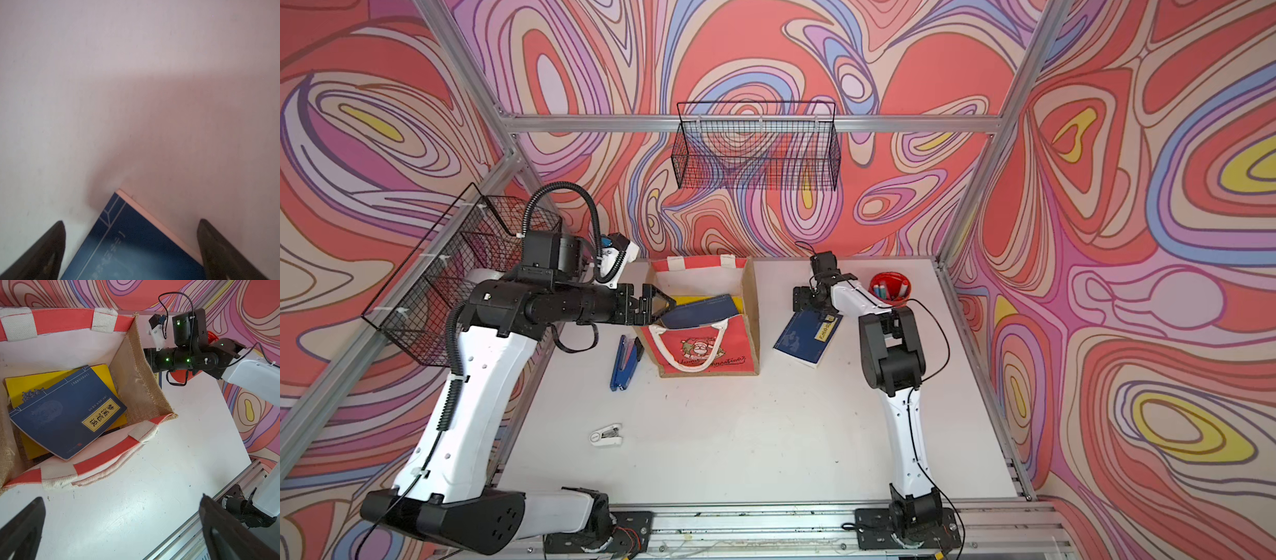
Is the navy book at (65, 415) rightward of where the gripper currently is?
A) No B) Yes
-> A
Is the yellow cover at (31, 384) rightward of where the gripper currently is?
A) Yes B) No
-> B
Is the canvas bag at (50, 321) rightward of where the gripper currently is?
A) Yes B) No
-> B
